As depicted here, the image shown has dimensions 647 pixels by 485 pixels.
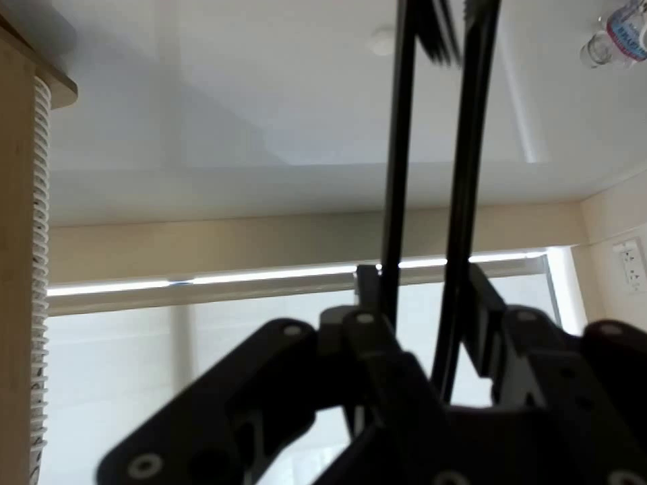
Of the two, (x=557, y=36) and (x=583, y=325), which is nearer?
(x=557, y=36)

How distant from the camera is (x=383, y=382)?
0.307ft

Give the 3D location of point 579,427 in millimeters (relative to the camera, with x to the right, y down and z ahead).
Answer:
(42, 30, 80)

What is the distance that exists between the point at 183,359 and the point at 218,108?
63.7 centimetres

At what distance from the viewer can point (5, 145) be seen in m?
0.365

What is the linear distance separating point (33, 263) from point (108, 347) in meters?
0.681

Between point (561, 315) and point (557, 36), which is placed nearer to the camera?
point (557, 36)

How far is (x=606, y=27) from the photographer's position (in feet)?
1.492

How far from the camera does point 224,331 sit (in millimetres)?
1052

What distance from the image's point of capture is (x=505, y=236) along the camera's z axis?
112.5 centimetres

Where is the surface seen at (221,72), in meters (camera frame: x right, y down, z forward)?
(-0.100, -0.167, 0.485)

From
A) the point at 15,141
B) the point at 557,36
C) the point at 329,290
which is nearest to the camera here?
the point at 15,141

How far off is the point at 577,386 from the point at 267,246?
0.954 m

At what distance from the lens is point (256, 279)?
42.10 inches

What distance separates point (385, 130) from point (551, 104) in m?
0.215

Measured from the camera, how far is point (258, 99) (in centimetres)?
54.5

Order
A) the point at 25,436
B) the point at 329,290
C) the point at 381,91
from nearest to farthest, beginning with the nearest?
the point at 25,436, the point at 381,91, the point at 329,290

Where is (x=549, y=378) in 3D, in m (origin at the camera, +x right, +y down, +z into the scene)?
(0.044, 0.026, 0.095)

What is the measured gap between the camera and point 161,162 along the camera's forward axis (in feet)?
2.257

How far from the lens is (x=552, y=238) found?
115.4cm

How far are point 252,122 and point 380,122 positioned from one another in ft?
0.535

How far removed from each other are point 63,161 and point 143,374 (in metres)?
0.521
